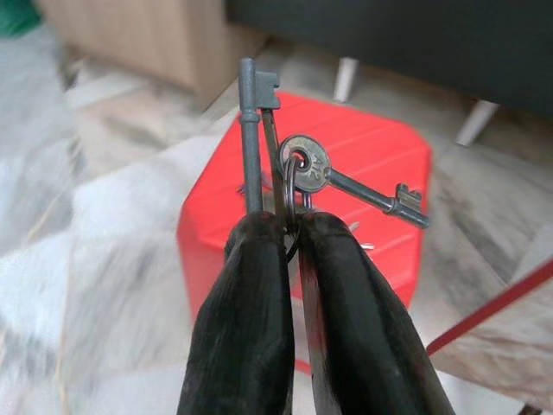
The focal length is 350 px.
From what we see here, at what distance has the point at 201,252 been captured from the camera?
1.208 feet

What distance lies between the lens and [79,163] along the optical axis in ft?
3.213

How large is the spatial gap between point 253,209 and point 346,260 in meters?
0.039

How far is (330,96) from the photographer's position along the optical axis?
3.798 feet

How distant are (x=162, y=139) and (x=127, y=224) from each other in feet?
0.954

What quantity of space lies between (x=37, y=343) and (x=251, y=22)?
92.9 cm

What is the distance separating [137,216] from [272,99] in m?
0.847

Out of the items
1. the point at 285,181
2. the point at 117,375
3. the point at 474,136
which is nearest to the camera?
the point at 285,181

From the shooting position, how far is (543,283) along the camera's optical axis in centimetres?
28.5

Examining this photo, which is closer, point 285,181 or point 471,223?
point 285,181

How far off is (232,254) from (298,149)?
53 mm

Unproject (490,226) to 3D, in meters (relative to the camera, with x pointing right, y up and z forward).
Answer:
(0.554, -0.058, 0.891)

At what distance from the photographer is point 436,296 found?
797mm

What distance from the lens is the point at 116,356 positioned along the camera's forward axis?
27.58 inches

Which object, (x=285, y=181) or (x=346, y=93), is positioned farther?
(x=346, y=93)

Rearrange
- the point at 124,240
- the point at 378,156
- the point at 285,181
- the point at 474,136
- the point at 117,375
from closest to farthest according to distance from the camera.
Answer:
the point at 285,181, the point at 378,156, the point at 117,375, the point at 124,240, the point at 474,136

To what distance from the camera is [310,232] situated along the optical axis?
0.271ft

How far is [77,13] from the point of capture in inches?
40.09

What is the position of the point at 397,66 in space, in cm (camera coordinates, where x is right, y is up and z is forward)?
(30.9, 34.9, 87.8)

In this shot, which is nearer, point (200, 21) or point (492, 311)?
point (492, 311)

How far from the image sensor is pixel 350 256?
0.070 meters

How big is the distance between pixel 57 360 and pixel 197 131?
668 millimetres

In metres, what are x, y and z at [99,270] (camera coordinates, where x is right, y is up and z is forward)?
(-0.405, -0.152, 0.805)
